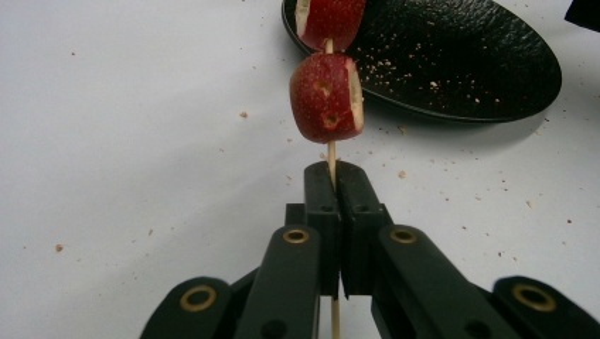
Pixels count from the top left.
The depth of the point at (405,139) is 7.4 in.
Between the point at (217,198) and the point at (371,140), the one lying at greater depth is the point at (371,140).
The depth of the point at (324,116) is 3.2 in.
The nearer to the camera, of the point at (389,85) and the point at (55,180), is the point at (55,180).
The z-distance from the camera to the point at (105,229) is 5.2 in.
